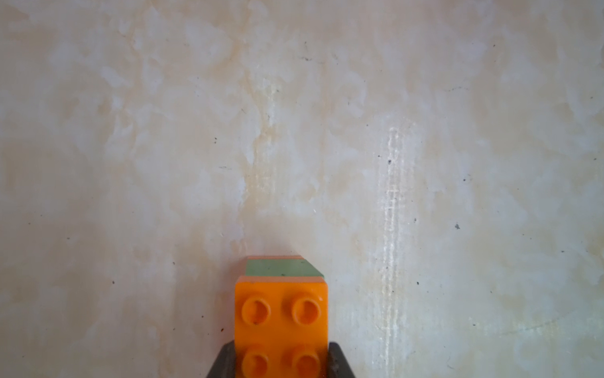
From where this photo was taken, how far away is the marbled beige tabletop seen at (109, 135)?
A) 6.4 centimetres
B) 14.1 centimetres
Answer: B
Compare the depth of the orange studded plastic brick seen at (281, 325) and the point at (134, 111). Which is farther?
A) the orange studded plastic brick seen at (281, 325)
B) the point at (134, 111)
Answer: B
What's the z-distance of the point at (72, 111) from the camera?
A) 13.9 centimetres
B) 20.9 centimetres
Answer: A
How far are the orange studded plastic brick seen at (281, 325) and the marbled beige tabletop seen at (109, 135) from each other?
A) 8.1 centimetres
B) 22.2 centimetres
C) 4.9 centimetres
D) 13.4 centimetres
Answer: D
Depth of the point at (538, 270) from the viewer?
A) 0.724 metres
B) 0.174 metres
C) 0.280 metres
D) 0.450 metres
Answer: B
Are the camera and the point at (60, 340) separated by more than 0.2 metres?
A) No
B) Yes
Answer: A
